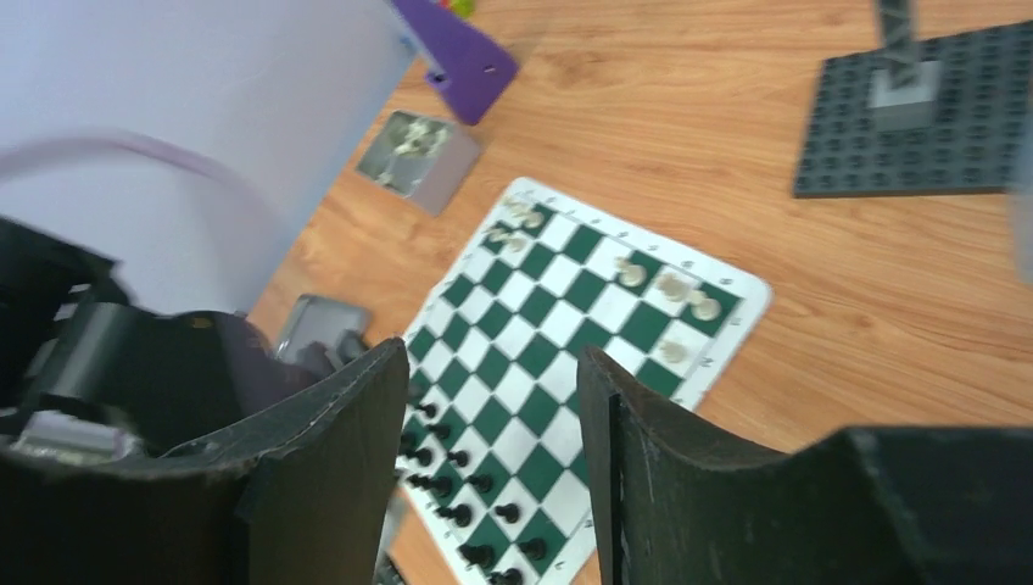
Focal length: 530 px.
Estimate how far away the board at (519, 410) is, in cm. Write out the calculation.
Actual size ≈ 33.4 cm
Edge pixels: (431, 534), (647, 232)
Size in the image = √((647 − 431)² + (534 − 232)²) = 371 px
Distance = focal length × actual size ÷ size in the image = 530 × 33.4 ÷ 371 = 47.7 cm
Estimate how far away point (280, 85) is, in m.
0.856
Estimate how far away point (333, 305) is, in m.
0.740
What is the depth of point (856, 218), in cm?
36.3
